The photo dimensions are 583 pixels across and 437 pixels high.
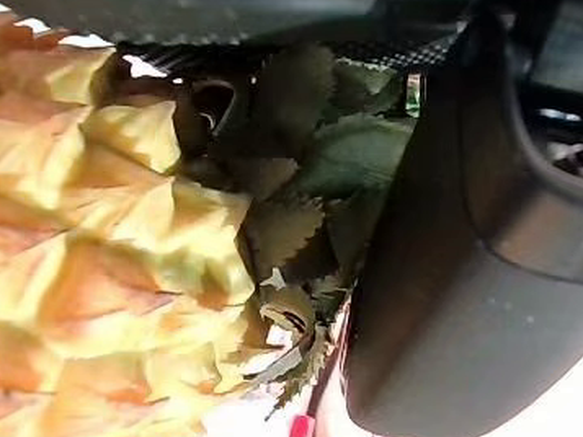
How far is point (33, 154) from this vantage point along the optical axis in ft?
0.24

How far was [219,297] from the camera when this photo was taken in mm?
80

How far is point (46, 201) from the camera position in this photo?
7.5cm

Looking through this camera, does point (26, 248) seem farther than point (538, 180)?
Yes

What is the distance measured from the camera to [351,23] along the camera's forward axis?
0.200ft

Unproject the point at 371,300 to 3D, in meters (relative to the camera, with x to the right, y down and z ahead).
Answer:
(0.012, 0.013, 0.075)

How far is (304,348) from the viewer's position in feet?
0.30

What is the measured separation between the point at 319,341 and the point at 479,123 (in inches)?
2.07

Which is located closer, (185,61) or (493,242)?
(493,242)

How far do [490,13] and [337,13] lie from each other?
1.8 centimetres

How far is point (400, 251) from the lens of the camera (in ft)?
0.22

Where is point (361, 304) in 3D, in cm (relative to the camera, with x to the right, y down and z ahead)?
(1.1, 1.4, 7.9)

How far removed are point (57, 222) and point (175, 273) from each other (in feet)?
0.06

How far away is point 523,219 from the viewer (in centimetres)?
4.9

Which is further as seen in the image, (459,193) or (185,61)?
(185,61)

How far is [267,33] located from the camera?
64mm

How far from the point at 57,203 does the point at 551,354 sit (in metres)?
0.07

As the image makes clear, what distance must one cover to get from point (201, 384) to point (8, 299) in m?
0.03

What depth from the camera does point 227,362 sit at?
0.09m

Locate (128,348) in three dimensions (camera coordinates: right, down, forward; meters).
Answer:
(-0.025, 0.021, 0.080)

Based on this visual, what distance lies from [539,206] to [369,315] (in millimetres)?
35
